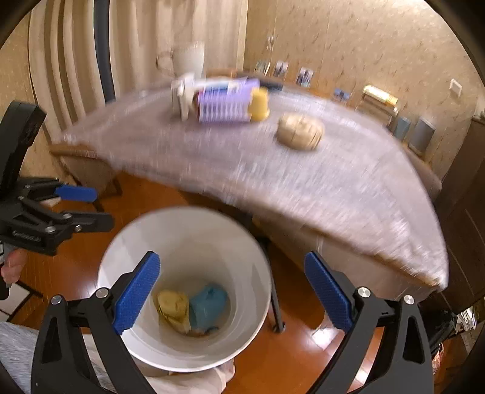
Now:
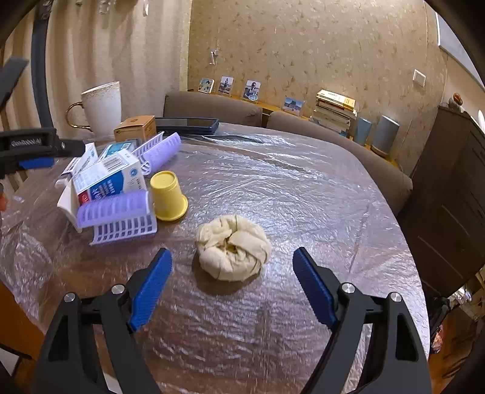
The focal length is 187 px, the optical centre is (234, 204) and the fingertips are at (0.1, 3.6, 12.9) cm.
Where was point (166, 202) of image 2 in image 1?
[258, 104]
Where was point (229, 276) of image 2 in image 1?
[299, 138]
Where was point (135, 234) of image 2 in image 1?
[235, 119]
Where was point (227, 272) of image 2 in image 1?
[298, 135]
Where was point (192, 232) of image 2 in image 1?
[273, 124]
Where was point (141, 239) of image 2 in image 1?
[239, 123]
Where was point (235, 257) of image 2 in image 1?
[303, 129]
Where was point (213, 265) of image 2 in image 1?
[290, 130]
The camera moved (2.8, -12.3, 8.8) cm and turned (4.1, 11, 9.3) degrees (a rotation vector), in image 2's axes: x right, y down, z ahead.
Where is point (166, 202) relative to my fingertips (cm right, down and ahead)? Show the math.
Same point in image 1: (258, 104)
Lens distortion: too large to triangulate
Depth ≈ 16.2 cm
Right of the camera ≈ -6.1 cm
Down from the camera ≈ -0.2 cm
From the fingertips = (right, down, depth) - fingertips = (-6.1, -0.2, 16.2) - (0.1, 3.6, 12.9) = (-6.2, -3.8, 3.3) cm
Between the fingers? no
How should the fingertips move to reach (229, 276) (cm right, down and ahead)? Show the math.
Same point in image 1: (299, 138)
Lens distortion: too large to triangulate
Depth ≈ 12.9 cm
Right of the camera ≈ -0.3 cm
Down from the camera ≈ 5.2 cm
From the fingertips = (right, down, depth) - fingertips = (-0.3, 5.2, 12.9) - (0.1, 3.6, 12.9) = (-0.4, 1.6, 0.0) cm
Between the fingers? maybe
